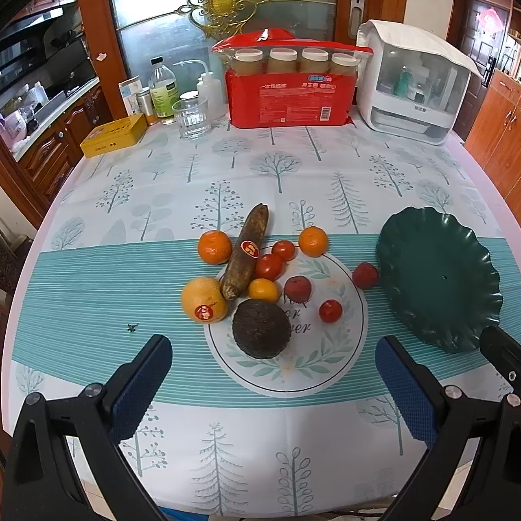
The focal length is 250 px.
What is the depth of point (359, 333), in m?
0.29
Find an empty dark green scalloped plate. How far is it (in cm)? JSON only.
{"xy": [437, 272], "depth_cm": 32.0}
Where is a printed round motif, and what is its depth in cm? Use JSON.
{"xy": [313, 358], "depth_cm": 27.6}
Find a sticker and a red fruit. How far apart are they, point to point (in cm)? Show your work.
Sticker: pixel (204, 313), depth ≈ 26.4 cm
Red fruit: pixel (365, 275), depth ≈ 30.1 cm
Offset across the image ≈ 19.6 cm
Depth offset = 30.1 − 26.4 = 3.7 cm
Distance = √(offset across the image² + depth offset²) = √(19.6² + 3.7²) = 19.9 cm
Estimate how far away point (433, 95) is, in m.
0.40
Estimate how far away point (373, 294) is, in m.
0.32
